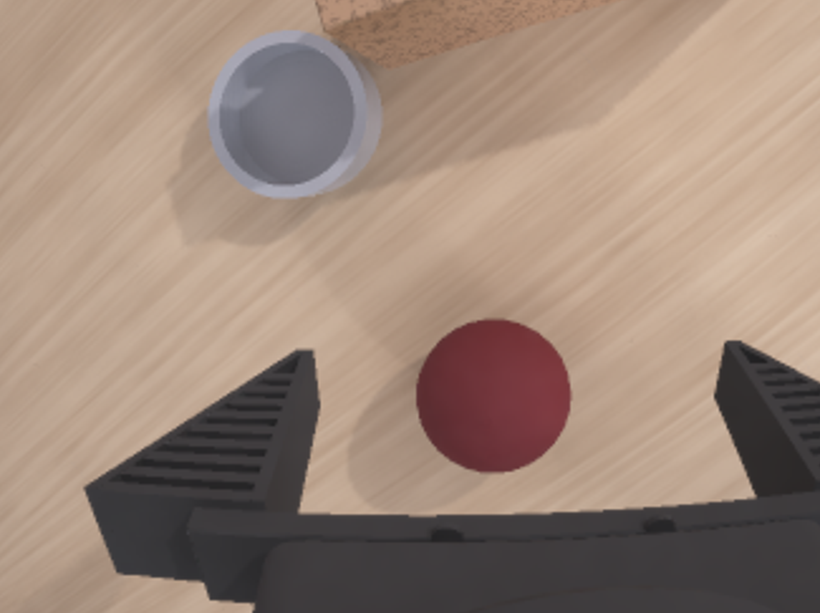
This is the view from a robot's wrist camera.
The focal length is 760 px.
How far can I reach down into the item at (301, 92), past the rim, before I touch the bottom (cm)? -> 2 centimetres
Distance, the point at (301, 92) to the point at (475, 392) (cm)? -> 14 centimetres
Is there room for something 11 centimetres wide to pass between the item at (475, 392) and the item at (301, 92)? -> Nope
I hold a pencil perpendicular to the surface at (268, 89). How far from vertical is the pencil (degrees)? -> 0°
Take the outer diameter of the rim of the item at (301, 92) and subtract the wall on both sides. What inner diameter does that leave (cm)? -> 5 centimetres
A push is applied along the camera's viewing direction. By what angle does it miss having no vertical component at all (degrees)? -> 75°
